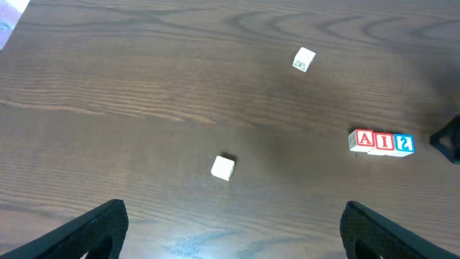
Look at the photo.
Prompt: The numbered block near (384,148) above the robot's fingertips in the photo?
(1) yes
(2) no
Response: 1

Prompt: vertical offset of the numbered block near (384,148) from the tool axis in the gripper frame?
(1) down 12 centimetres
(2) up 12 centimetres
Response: 1

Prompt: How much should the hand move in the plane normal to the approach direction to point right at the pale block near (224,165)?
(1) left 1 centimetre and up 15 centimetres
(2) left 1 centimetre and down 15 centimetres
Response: 2

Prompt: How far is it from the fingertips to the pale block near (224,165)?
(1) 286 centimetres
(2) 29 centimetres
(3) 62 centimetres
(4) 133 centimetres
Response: 2

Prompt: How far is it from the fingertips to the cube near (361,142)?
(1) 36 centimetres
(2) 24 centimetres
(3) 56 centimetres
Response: 1

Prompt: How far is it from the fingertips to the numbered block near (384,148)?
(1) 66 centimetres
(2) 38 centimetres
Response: 2

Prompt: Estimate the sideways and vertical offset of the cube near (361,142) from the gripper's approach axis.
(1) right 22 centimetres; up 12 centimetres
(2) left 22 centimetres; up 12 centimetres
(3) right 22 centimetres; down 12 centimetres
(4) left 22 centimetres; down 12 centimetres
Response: 3

